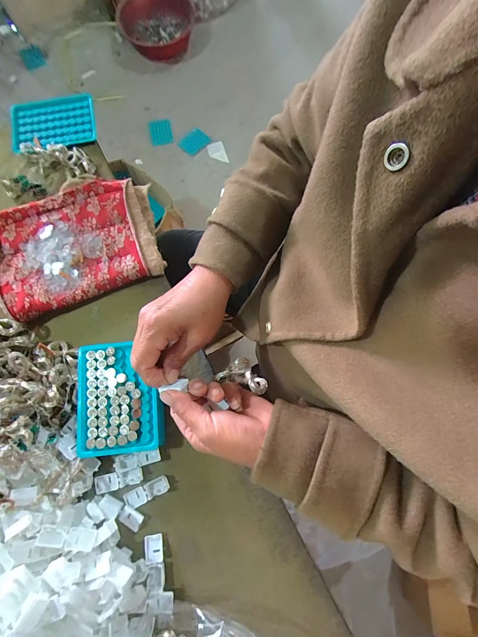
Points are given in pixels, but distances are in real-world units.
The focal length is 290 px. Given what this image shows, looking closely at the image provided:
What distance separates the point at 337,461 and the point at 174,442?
0.677ft

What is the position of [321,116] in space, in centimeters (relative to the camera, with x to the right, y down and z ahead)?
(7.3, -17.7, 25.6)

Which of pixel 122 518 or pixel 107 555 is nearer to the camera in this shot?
pixel 107 555

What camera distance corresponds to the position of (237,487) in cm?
35.2

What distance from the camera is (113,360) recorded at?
35.7cm

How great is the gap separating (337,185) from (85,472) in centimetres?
39.8

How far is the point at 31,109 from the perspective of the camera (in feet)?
1.555

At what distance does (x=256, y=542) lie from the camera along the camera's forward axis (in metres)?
0.336

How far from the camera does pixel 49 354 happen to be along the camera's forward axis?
370 mm

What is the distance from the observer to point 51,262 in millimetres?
401

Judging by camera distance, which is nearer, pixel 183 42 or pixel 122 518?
pixel 122 518

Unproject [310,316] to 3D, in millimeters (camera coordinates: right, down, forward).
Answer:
(65, -2, 262)

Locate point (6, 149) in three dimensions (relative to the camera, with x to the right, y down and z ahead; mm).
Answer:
(-363, -262, 462)

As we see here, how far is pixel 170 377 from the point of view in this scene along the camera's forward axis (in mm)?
292

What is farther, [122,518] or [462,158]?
[122,518]

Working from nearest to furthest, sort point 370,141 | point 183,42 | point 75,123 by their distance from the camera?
1. point 370,141
2. point 75,123
3. point 183,42

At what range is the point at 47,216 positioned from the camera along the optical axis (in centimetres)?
41.5

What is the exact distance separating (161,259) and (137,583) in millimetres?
384

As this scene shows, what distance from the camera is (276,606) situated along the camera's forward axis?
319 mm

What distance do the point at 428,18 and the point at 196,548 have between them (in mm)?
482

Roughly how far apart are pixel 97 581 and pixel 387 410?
1.086 feet

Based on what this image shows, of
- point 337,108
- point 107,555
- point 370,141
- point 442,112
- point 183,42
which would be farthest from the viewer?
point 183,42

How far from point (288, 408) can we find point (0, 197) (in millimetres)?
520
